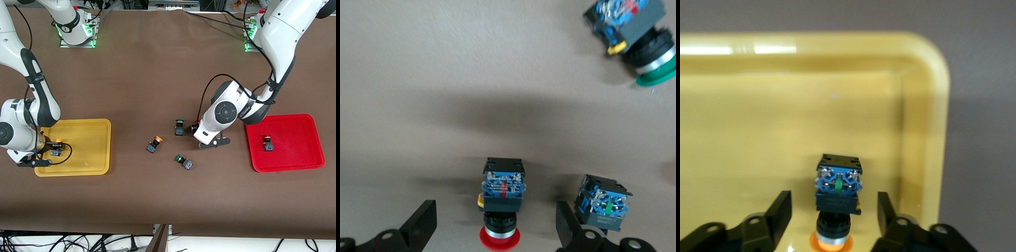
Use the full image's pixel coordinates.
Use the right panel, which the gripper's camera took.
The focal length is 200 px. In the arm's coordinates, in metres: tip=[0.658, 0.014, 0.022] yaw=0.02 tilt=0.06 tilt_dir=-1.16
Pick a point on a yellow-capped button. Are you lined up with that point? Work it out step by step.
Yellow-capped button: pixel (837, 194)
Where the gripper would land: (836, 200)
Offset right in the image ≈ 0.001 m
Offset up in the image ≈ 0.007 m
Image right, in the arm's axes = (cos(yaw), sin(yaw)) = (cos(0.02), sin(0.02)) = (1.000, 0.020)
Image up, in the arm's axes = (-sin(yaw), cos(yaw)) = (-0.020, 1.000)
Move = offset right × image right + offset up × image up = 0.001 × (1.000, 0.020) + 0.007 × (-0.020, 1.000) = (0.001, 0.007) m
Goal = tip + move = (0.658, 0.014) + (0.001, 0.007) = (0.659, 0.021) m
Distance to move = √(0.001² + 0.007²) = 0.007 m
Lined up (within 0.02 m)? 0.007 < 0.02, so yes
